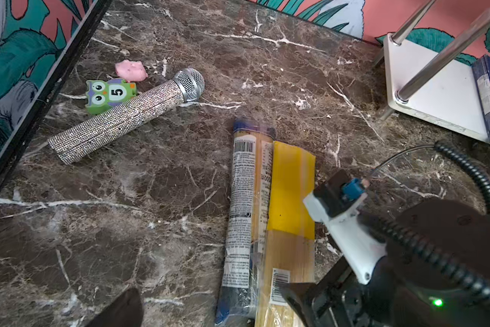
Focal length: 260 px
**Question:** Is the gripper positioned left of the glittery microphone at pixel <81, 140>? (Y/N)
**Answer:** N.

**Question:** Hey, are your fingertips off to the left of the owl toy at pixel <109, 94>? (Y/N)
**Answer:** N.

